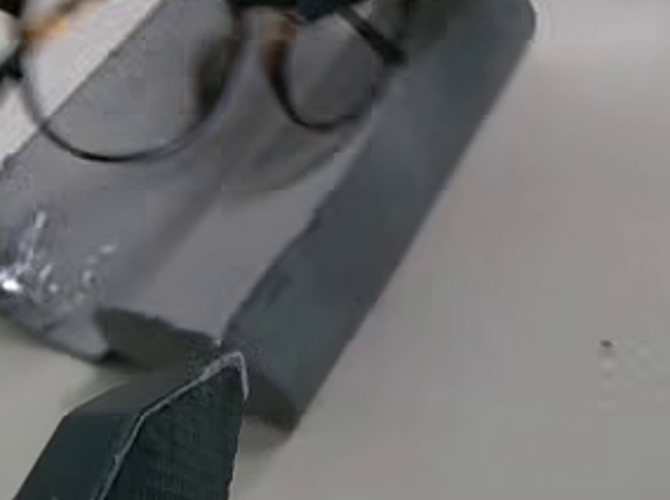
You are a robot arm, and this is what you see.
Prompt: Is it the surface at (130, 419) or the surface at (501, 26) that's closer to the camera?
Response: The surface at (130, 419).

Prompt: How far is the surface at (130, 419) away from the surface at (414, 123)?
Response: 183 millimeters.

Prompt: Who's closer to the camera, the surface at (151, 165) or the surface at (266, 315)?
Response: The surface at (266, 315).

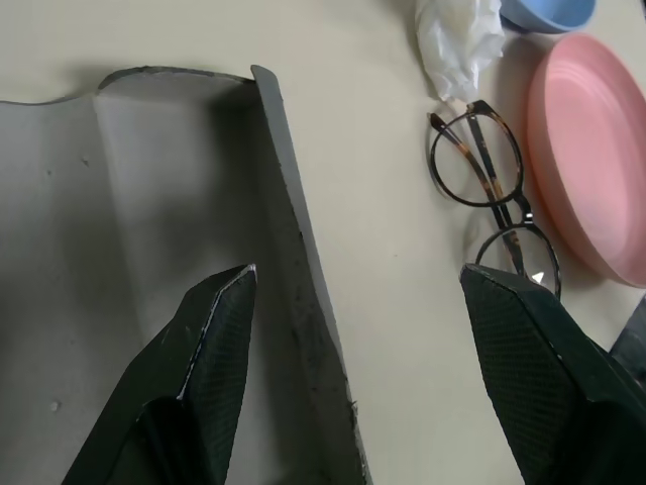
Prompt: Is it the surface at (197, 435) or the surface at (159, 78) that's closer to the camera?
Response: The surface at (197, 435).

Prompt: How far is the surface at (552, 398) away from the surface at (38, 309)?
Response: 130 millimeters.

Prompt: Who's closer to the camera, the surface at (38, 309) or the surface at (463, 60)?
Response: The surface at (38, 309).

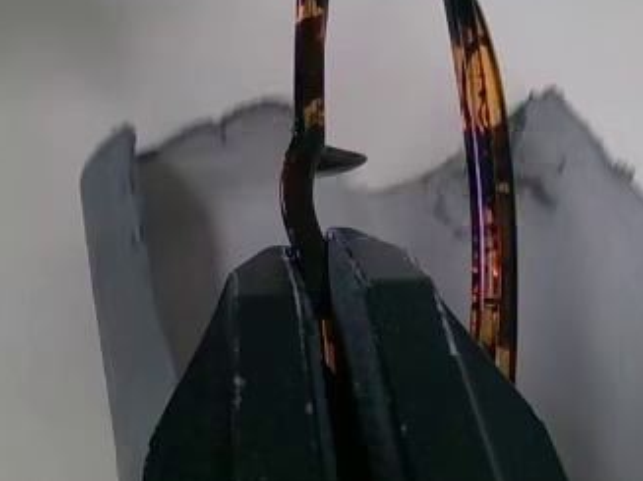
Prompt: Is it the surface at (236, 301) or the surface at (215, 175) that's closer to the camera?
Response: The surface at (236, 301).

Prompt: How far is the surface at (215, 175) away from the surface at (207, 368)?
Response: 121 millimeters.

